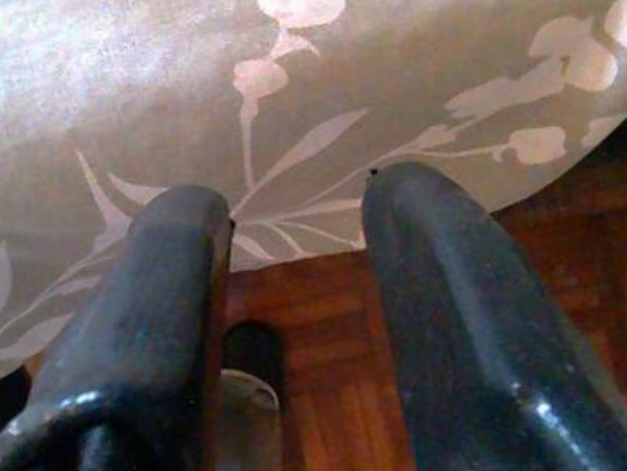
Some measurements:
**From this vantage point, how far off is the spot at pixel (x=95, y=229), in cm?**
16.5 centimeters.

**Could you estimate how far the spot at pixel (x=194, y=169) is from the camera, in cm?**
15.8 centimeters.

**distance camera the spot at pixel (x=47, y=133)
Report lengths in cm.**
14.0 centimeters.

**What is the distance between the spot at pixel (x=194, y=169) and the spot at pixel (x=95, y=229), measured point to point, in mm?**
34 millimeters.

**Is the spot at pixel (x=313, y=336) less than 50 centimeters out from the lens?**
No.

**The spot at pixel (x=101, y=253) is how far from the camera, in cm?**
17.3 centimeters.

